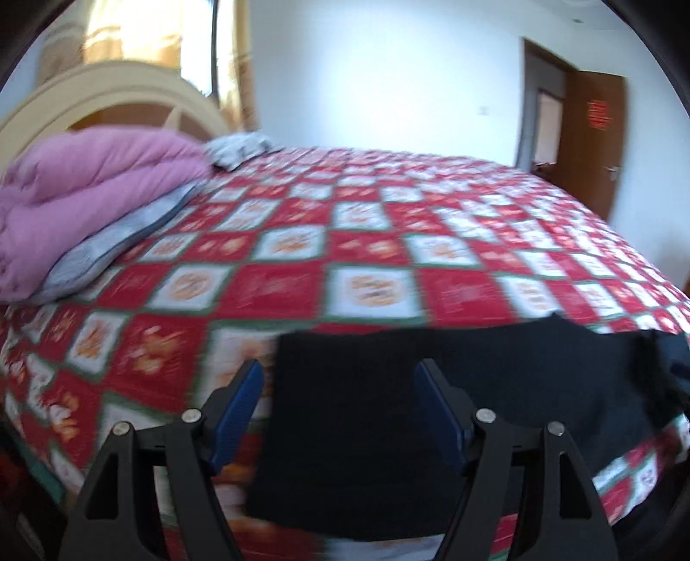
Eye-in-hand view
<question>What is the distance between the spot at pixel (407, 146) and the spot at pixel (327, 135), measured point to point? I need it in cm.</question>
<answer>About 71.2 cm, straight-line.</answer>
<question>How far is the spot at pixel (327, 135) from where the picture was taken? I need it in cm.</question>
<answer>I'd estimate 199.9 cm.</answer>
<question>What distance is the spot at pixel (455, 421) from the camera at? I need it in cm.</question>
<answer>Close to 6.8 cm.</answer>
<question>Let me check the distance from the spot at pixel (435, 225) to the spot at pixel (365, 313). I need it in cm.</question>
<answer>Just about 25.0 cm.</answer>
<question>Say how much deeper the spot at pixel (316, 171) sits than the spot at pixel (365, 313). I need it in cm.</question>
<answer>Around 48.3 cm, I think.</answer>
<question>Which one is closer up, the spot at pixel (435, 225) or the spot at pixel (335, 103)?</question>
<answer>the spot at pixel (435, 225)</answer>
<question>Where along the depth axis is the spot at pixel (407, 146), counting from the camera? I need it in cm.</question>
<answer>It's 203.5 cm away.</answer>
